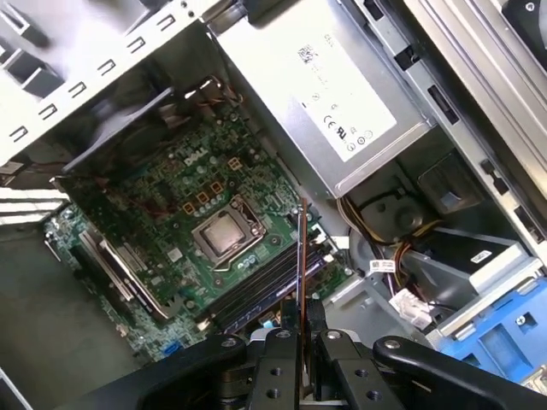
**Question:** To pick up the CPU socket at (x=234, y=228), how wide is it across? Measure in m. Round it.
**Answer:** I'd put it at 0.07 meters.

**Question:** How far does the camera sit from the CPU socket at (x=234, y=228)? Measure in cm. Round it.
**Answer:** Approximately 36 centimeters.

